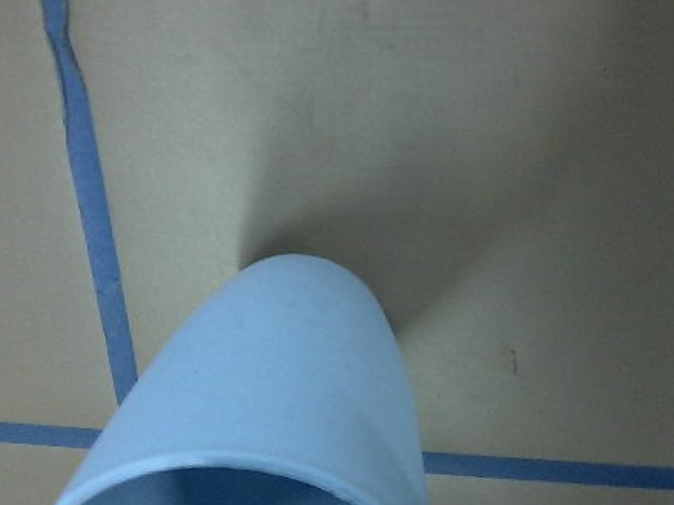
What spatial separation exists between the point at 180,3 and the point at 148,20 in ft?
0.04

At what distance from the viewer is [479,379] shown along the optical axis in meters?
0.24

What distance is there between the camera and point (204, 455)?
122 mm

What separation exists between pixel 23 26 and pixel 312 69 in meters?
0.09

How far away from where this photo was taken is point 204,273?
243 mm

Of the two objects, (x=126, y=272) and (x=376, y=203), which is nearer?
(x=376, y=203)

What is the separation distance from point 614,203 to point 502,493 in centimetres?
11.7

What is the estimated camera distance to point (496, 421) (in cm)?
24.8

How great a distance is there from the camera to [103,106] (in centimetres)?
22.6

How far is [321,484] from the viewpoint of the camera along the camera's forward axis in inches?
4.85

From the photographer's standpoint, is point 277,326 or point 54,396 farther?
point 54,396

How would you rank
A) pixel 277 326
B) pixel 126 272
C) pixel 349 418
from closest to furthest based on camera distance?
pixel 349 418 < pixel 277 326 < pixel 126 272

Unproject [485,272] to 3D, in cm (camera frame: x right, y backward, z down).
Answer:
(4.8, -22.8, 0.6)

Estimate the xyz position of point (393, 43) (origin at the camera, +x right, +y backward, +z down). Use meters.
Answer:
(0.016, -0.206, -0.059)

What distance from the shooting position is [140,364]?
0.26 m

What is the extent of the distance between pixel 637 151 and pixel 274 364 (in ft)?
0.41

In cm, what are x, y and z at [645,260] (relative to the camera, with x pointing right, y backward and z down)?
(9.6, -21.8, 0.2)

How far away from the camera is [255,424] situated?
0.13 metres

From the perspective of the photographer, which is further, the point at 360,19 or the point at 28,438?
the point at 28,438

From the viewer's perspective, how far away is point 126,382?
0.27 m

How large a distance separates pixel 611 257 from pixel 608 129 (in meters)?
0.04

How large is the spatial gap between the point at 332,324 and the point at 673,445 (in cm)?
14.2

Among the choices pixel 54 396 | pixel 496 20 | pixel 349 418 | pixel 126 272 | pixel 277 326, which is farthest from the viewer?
pixel 54 396
